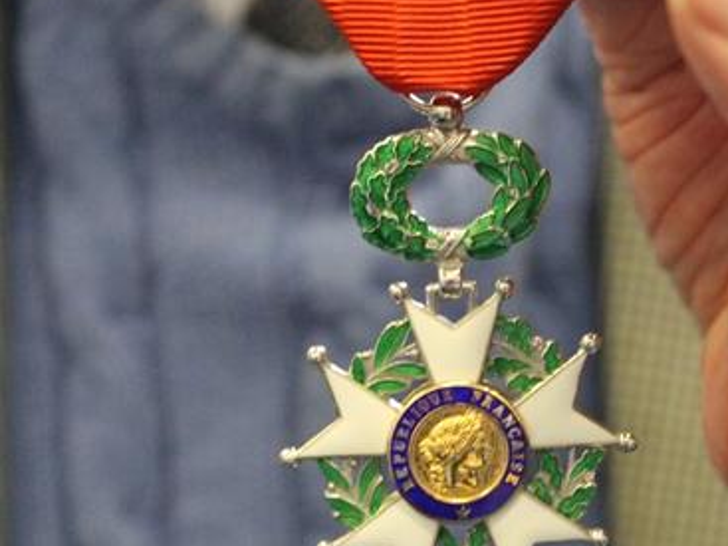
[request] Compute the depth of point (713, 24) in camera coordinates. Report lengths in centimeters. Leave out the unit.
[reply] 22.6
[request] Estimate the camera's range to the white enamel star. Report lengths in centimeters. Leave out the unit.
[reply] 27.6
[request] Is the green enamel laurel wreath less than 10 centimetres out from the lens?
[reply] No.
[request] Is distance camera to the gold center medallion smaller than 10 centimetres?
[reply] No.
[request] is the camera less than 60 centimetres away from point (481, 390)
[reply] Yes.
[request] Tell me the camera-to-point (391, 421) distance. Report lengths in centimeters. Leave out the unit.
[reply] 27.6
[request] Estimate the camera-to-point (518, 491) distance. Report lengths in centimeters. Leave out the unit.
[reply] 27.9
